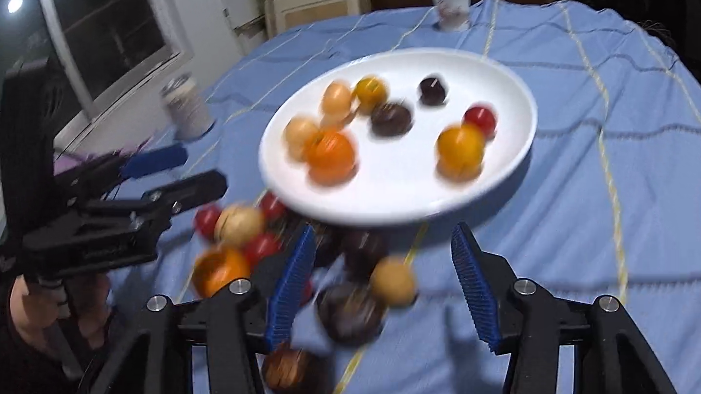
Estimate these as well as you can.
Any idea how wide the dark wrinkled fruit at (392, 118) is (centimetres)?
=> My estimate is 3.8 centimetres.
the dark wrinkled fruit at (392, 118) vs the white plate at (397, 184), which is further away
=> I think the dark wrinkled fruit.
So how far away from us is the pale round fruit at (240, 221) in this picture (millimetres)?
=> It's 208 millimetres away.
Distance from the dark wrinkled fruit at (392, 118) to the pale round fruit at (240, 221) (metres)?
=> Approximately 0.160 metres.
